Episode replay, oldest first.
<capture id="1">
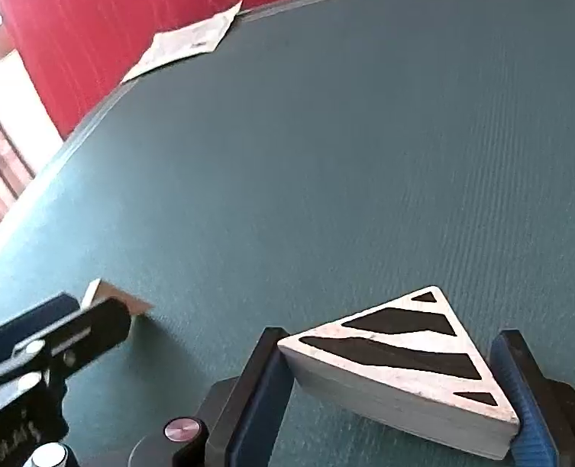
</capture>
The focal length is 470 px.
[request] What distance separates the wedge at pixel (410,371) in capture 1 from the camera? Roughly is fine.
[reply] It's about 4 inches away.
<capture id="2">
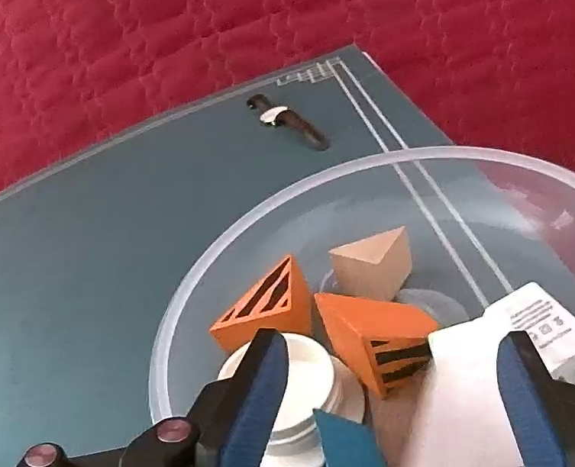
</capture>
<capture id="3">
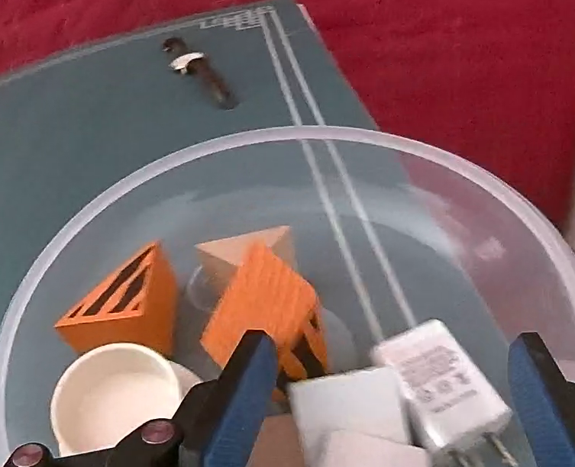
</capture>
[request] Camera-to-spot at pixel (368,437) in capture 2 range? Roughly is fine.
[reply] Roughly 6 inches from the viewpoint.
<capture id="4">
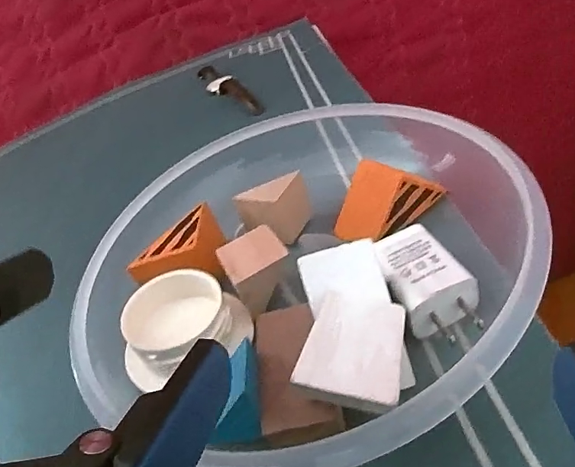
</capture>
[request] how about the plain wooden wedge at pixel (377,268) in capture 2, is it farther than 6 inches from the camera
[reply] Yes
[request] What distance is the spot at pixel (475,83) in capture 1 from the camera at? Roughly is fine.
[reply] Around 9 inches.
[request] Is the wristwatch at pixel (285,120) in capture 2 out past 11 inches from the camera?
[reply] Yes
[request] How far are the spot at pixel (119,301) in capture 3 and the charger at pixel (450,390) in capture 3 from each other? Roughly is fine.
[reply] Straight line: 5 inches.
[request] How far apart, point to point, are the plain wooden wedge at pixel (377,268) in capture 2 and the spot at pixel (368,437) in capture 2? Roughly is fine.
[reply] Roughly 3 inches in a straight line.
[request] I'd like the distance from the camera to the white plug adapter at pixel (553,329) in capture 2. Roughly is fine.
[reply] 6 inches from the camera.
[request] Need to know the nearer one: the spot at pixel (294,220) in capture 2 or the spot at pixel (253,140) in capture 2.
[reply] The spot at pixel (294,220) in capture 2 is in front.
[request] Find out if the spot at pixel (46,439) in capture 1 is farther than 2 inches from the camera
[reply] Yes
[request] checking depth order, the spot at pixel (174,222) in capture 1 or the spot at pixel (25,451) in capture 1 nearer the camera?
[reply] The spot at pixel (25,451) in capture 1 is closer.
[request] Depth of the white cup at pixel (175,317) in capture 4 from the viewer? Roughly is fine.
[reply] 8 inches.
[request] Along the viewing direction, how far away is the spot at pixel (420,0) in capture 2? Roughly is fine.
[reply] Close to 22 inches.
